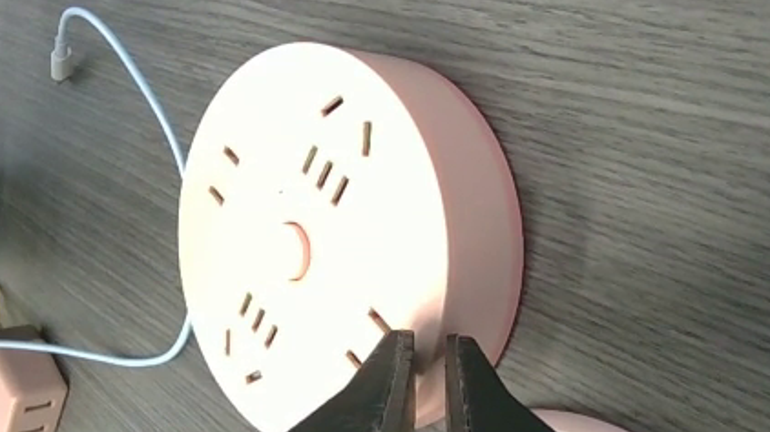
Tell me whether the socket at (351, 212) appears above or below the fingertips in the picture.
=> In the picture, the socket at (351, 212) is above the fingertips.
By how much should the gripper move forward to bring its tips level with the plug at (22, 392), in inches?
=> 3.2 inches in the pointing direction.
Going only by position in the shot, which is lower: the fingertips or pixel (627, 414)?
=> Pixel (627, 414) is lower in the shot.
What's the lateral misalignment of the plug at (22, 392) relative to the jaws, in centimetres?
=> Around 19.1 centimetres left.
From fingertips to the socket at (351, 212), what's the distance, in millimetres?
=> The socket at (351, 212) is 36 millimetres away.
